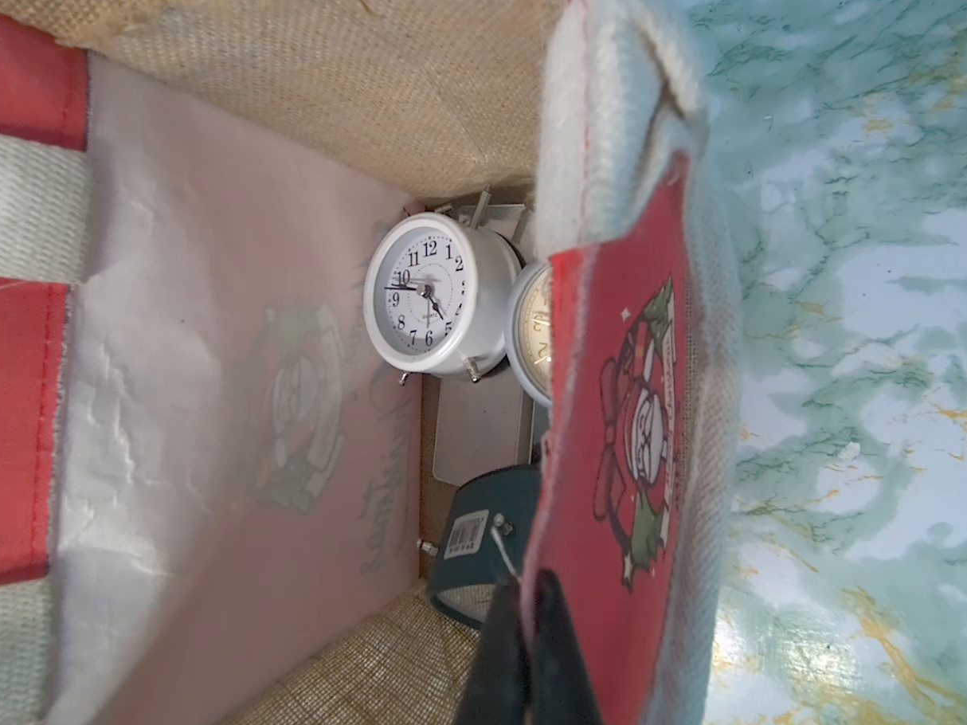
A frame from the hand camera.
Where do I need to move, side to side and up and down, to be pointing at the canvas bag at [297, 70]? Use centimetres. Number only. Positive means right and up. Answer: [-7.2, 7.3]
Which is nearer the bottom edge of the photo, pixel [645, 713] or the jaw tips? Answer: pixel [645, 713]
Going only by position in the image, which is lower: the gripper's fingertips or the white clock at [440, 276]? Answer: the gripper's fingertips
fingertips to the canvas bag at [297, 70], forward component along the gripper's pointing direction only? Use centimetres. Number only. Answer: 13.4
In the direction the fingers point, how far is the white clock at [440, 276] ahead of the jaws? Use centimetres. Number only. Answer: 20.5
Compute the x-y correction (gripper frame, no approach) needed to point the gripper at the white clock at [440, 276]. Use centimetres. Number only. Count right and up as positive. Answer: [-3.5, -3.1]
